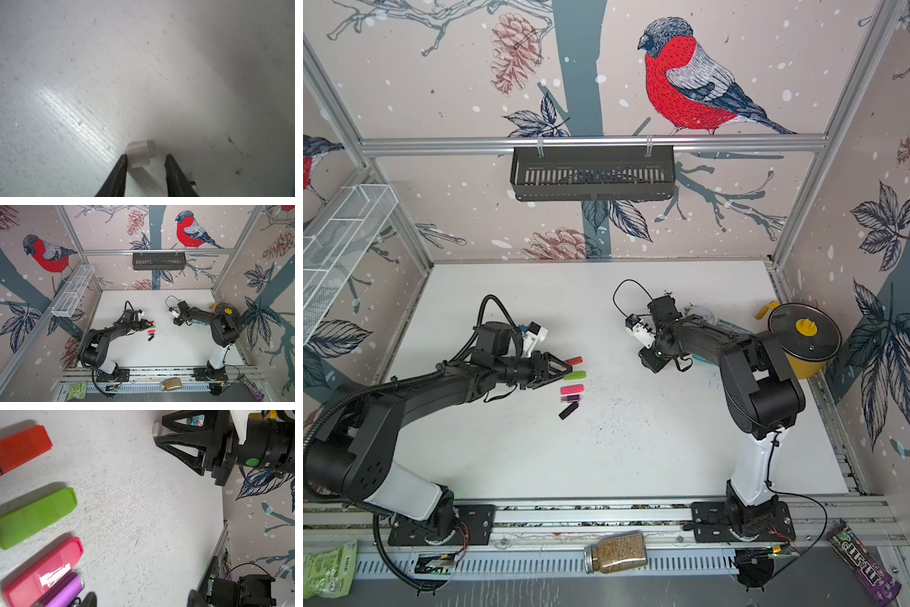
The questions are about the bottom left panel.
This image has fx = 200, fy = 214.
Measured along the approach axis, the fingertips are short of the purple drive at (64, 596) by 4cm.
The sideways correction needed to align the end effector with the purple drive at (64, 596) is 6cm to the left.
